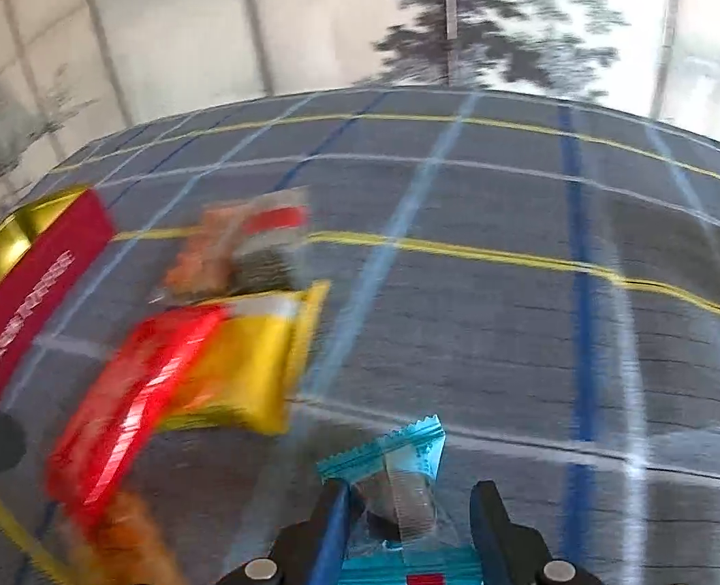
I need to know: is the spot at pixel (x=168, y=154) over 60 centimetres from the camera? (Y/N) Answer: N
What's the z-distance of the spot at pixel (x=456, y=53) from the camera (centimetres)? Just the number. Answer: 81.9
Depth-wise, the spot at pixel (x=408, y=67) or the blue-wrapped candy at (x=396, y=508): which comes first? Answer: blue-wrapped candy at (x=396, y=508)
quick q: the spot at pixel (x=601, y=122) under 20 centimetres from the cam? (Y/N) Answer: N
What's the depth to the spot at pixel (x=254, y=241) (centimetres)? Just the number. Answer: 19.1
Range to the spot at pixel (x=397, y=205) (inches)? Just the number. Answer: 10.3
